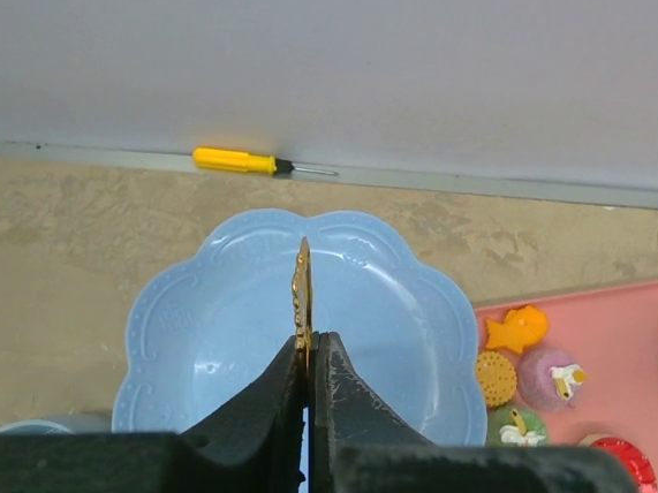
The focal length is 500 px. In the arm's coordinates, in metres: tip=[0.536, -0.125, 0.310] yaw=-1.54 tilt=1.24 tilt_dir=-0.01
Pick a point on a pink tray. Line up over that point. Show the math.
Pink tray: pixel (607, 321)
Spot straight below the gripper: (290, 423)
Offset right in the image ~ 0.302 m
Offset up in the image ~ 0.097 m
Image right, in the arm's axes = (cos(yaw), sin(yaw)) = (cos(-1.54), sin(-1.54)) = (0.031, -1.000)
Image up, in the arm's axes = (-sin(yaw), cos(yaw)) = (1.000, 0.031)
Move = offset right * image right + offset up * image up = 0.302 * (0.031, -1.000) + 0.097 * (1.000, 0.031) = (0.106, -0.299) m
New position = tip + move = (0.536, -0.125) + (0.106, -0.299) = (0.642, -0.424) m
Distance to move = sqrt(0.106**2 + (-0.299)**2) = 0.317 m
Lined up before the move (within 0.02 m)? 0.317 >= 0.02, so no
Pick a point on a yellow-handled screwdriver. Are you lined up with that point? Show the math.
Yellow-handled screwdriver: pixel (224, 160)
Spot straight below the gripper: (290, 423)
Offset right in the image ~ -0.076 m
Offset up in the image ~ 0.250 m
Image right, in the arm's axes = (cos(yaw), sin(yaw)) = (cos(-1.54), sin(-1.54)) = (0.031, -1.000)
Image up, in the arm's axes = (-sin(yaw), cos(yaw)) = (1.000, 0.031)
Move = offset right * image right + offset up * image up = -0.076 * (0.031, -1.000) + 0.250 * (1.000, 0.031) = (0.248, 0.084) m
New position = tip + move = (0.536, -0.125) + (0.248, 0.084) = (0.784, -0.041) m
Distance to move = sqrt(0.248**2 + 0.084**2) = 0.262 m
Lined up (within 0.02 m)? 0.262 >= 0.02, so no
